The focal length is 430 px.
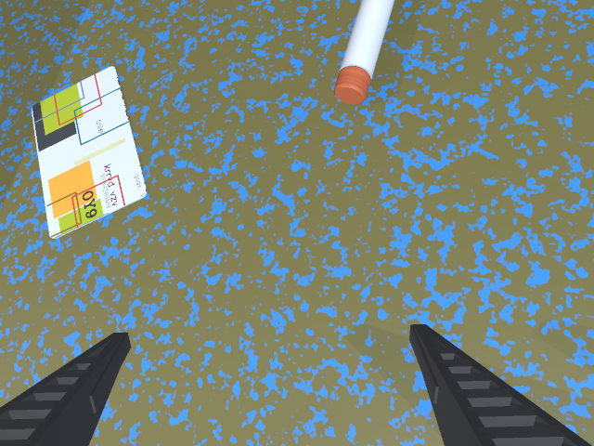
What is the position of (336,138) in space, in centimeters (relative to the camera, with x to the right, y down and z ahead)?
(1.8, -3.7, 19.2)

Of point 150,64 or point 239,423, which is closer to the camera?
point 239,423

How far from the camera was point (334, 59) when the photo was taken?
206 mm

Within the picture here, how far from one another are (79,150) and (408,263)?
17.4cm

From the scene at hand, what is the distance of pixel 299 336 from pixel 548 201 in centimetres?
10.8

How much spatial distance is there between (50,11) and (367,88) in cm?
21.2

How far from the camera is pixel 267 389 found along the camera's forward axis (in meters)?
0.165

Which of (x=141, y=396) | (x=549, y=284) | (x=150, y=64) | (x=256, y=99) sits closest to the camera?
(x=549, y=284)

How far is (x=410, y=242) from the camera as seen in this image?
17.0 centimetres

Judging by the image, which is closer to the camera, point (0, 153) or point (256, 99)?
point (256, 99)

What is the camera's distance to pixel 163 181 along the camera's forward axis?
0.207 metres

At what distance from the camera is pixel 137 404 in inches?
6.89

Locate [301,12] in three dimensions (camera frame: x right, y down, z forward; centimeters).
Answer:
(0.2, -10.7, 22.0)

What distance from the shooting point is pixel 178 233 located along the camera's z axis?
7.71 inches

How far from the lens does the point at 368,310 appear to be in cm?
16.6

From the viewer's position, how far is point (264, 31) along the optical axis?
0.728 feet

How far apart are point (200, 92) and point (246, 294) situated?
0.107 meters
